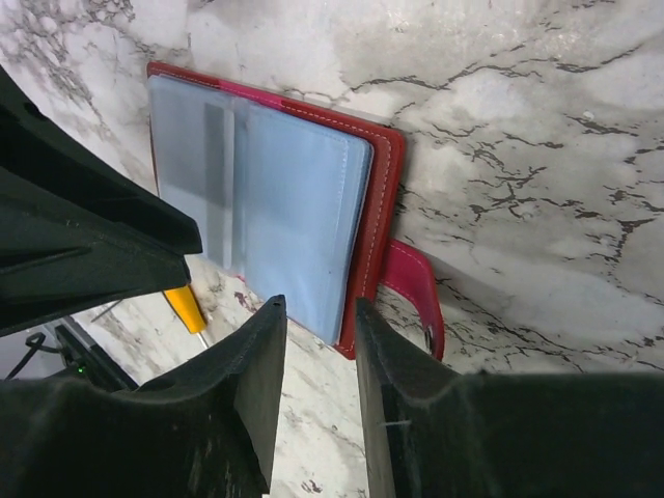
Point [618, 433] lies at roughly 30 mm from the camera.
By my estimate, point [343, 376] is 208 mm from the camera.
The estimated depth of point [396, 275] from the camera is 161 mm.
Seen from the camera, point [475, 61] lies at a depth of 120 mm.
The vector from point [194, 474] to point [475, 61] has a length of 125 mm.
